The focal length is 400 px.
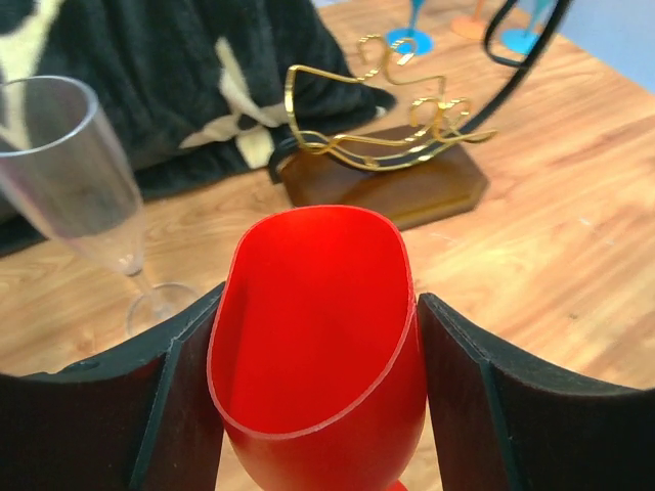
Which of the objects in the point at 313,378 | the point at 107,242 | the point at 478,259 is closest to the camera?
the point at 313,378

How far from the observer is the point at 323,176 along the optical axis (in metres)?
0.422

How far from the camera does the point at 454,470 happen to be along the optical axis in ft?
0.331

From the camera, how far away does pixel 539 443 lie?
0.060m

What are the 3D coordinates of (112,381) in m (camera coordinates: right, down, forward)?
(-0.035, 0.021, 0.062)

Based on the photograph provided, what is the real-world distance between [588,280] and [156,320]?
0.407 metres

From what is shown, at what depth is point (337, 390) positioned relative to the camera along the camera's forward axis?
0.562 ft

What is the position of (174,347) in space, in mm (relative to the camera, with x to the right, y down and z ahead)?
(-35, 22, 88)

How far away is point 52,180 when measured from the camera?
16.8 cm

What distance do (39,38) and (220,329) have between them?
0.857ft

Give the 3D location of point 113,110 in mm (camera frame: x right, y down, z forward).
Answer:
(-165, -103, 296)

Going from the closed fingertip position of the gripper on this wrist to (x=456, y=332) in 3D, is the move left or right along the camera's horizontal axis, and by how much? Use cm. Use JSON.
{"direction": "right", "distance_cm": 3.3}

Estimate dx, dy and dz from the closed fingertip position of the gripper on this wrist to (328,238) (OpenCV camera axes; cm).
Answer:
(-0.2, -2.3, 0.9)

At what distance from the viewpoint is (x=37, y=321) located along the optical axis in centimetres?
33.0

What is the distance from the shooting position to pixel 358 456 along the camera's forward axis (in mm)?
100

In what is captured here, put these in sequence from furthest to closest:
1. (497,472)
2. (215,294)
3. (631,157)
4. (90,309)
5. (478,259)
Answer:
(631,157) > (478,259) > (90,309) > (215,294) > (497,472)

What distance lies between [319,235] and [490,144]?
1.344 feet

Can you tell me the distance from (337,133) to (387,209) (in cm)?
13.2

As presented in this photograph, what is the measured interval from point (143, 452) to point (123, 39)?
0.976ft

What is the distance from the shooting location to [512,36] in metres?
0.639

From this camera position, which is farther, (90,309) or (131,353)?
(90,309)

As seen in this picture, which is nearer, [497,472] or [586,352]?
[497,472]

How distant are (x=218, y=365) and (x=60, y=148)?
118 millimetres

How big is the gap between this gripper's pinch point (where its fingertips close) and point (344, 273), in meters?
0.017

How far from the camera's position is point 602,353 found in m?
0.348

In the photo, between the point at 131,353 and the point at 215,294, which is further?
the point at 215,294

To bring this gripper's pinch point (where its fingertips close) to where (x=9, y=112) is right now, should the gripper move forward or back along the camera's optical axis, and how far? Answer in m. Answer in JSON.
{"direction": "forward", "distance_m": 0.028}
